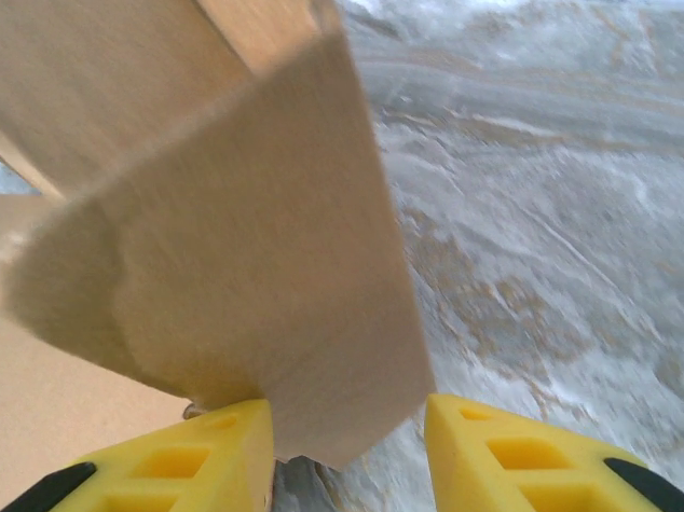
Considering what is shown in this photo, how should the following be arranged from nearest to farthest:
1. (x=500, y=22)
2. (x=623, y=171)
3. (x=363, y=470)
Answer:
(x=363, y=470), (x=623, y=171), (x=500, y=22)

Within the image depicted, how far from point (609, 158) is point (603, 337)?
0.100m

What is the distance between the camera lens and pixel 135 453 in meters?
0.068

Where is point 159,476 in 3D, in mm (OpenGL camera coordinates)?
(-31, -38, -72)

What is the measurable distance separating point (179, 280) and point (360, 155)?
0.034 m

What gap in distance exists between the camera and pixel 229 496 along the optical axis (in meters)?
0.064

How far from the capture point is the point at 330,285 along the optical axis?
8.3 centimetres

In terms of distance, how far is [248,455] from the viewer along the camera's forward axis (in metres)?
0.075

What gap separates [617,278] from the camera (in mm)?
198

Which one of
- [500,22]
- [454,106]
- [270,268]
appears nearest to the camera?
[270,268]

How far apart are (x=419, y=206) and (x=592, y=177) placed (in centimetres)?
9.3

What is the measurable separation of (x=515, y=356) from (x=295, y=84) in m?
0.182

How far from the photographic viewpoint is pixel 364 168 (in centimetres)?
6.8

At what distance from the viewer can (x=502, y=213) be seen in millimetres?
231

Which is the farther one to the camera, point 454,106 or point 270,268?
point 454,106

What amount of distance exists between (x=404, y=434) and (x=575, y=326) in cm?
9.5

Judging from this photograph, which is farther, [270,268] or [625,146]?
[625,146]

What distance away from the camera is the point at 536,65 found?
0.267m

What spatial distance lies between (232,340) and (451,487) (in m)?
0.048

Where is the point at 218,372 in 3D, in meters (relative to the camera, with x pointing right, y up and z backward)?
(-0.025, -0.023, -0.083)

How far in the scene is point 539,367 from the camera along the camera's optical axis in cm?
19.3

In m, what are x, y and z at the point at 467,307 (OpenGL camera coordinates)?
(0.064, -0.026, -0.215)

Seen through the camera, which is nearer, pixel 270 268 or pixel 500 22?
pixel 270 268
